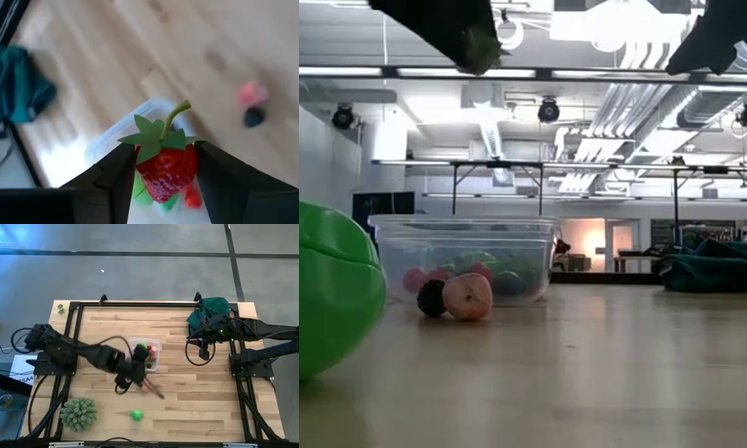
lateral move to align with the strawberry at 166,168 = 0.1 inches left
